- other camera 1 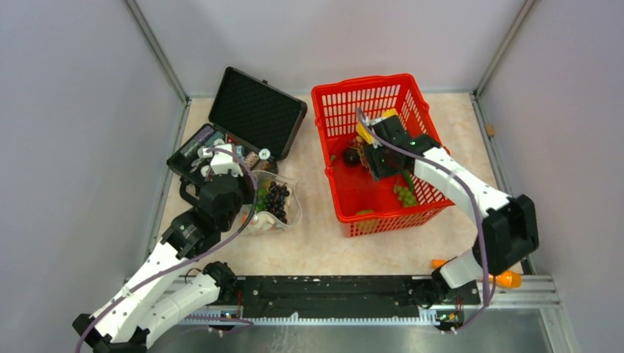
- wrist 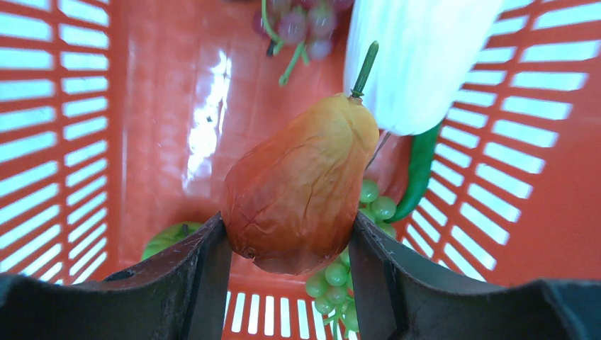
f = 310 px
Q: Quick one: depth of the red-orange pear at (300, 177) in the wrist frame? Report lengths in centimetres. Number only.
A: 11.4
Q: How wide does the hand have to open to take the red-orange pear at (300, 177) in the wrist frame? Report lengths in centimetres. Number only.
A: 5.3
